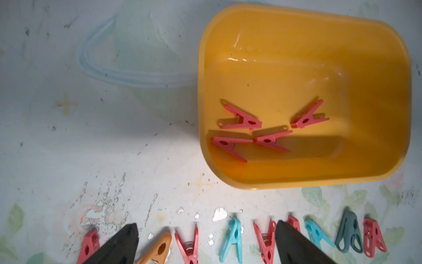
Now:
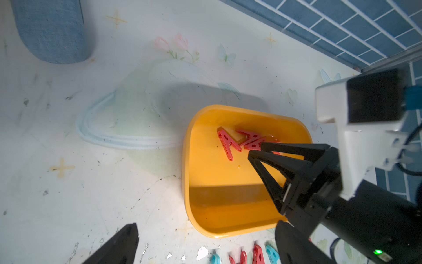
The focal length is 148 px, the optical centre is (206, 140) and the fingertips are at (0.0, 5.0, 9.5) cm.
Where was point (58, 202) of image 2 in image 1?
[66, 138]
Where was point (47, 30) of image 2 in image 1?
out of view
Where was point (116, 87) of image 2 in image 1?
[117, 10]
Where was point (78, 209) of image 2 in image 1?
[85, 149]
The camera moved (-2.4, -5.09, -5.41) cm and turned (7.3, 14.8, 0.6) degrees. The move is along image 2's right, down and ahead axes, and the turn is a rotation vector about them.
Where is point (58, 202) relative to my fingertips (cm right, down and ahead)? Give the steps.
Same point in image 1: (66, 138)
Lens distortion: small
With the camera's turn undone = (66, 138) rotated by (-7.3, -14.8, -0.6) degrees = (-35, 162)
Parallax in x = -35 - 58 = -93 px
Pixels from centre = -35 - 206 = -241 px
Depth = (focal length * move right - pixels from centre * move ahead) / parallax = (148 * (-2.4) - (-241) * (-5.41)) / (-93) = (-355.2 - 1303.81) / (-93) = -1659.01 / (-93) = 17.8 cm
Right of the camera: about -17.9 cm
Down from the camera: about 6.9 cm
Offset = (right, down, depth) - fingertips = (-17.9, 6.9, 17.8) - (0.0, 5.0, 9.5) = (-17.9, 1.9, 8.3) cm
Is that point where the fingertips would close? no
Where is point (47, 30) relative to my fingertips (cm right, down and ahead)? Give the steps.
Same point in image 1: out of view, so can't triangulate
Estimated depth: about 16.6 cm
Right of the camera: about -17.8 cm
Down from the camera: about -11.7 cm
Offset = (right, down, depth) - fingertips = (-17.8, -11.7, 16.6) - (0.0, 5.0, 9.5) = (-17.8, -16.7, 7.1) cm
Is that point where the fingertips would close? no
